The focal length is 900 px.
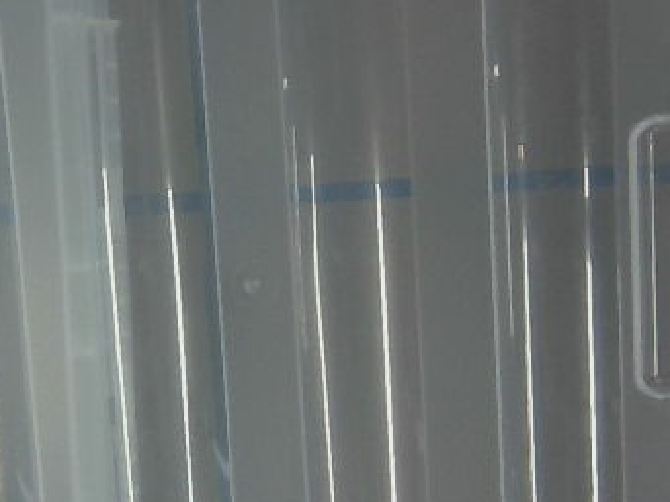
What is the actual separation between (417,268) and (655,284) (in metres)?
0.123

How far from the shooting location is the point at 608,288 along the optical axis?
48.3 cm

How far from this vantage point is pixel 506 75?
18.16 inches

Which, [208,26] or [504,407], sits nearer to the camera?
[208,26]

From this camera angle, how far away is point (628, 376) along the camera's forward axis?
1.610 ft

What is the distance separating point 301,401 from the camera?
0.476m

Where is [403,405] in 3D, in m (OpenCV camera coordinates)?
(0.035, 0.080, 0.482)

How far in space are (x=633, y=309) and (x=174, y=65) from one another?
26.7 centimetres

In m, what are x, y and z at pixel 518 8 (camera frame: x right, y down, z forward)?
(0.091, -0.121, 0.457)

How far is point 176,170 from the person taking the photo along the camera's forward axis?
0.451m

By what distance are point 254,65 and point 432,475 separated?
23.4 centimetres

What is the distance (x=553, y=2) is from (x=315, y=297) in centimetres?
19.1

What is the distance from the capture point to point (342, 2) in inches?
17.62

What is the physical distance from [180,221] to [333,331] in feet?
0.318

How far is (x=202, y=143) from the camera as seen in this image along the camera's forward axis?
451mm

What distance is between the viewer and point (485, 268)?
1.559ft

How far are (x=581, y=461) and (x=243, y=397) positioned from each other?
18.1 centimetres

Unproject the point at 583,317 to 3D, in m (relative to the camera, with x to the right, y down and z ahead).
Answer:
(0.127, 0.034, 0.484)

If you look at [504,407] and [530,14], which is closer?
[530,14]

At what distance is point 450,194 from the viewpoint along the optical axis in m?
0.467

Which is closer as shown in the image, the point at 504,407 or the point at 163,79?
the point at 163,79
